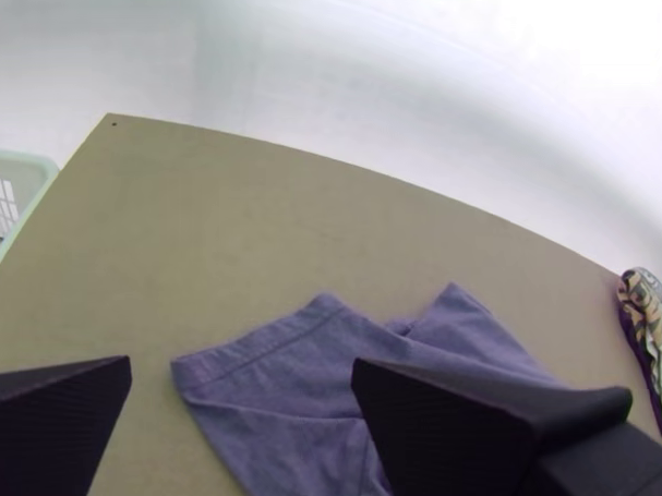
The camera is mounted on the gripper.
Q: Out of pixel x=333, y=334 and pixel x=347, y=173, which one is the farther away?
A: Seen from the camera, of pixel x=333, y=334 and pixel x=347, y=173 the further one is pixel x=347, y=173.
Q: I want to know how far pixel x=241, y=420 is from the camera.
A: The z-distance from the camera to pixel x=241, y=420 is 0.254 m.
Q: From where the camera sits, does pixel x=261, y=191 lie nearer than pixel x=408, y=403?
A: No.
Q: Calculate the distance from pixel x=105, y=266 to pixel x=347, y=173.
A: Taking depth into account, pixel x=105, y=266 and pixel x=347, y=173 are 0.319 m apart.
